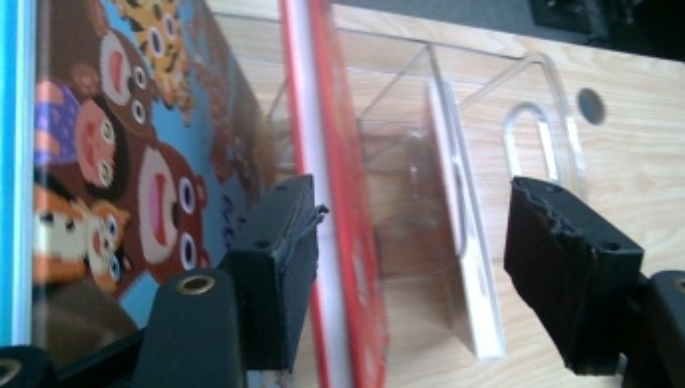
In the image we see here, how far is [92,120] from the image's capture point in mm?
94

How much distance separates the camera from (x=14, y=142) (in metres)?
0.075

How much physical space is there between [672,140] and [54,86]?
0.702 meters

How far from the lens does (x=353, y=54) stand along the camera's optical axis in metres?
0.282

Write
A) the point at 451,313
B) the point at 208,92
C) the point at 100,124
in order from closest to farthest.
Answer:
1. the point at 100,124
2. the point at 208,92
3. the point at 451,313

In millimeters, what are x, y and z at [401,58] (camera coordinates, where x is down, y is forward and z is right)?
(-91, 292, 40)

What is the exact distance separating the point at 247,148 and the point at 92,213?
166 millimetres

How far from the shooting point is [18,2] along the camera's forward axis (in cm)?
8.0

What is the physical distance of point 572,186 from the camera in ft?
0.901

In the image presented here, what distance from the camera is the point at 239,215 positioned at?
0.209m

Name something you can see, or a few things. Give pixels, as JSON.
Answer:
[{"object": "books", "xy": [347, 263]}]

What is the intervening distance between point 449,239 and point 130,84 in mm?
206

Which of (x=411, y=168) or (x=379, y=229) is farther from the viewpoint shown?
(x=411, y=168)

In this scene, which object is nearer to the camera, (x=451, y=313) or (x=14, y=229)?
(x=14, y=229)

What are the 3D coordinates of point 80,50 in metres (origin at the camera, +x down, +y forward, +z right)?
(-0.030, 0.093, -0.054)

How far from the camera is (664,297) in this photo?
0.208 ft

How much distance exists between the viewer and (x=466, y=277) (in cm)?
25.2

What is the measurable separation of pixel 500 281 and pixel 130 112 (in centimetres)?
37.4
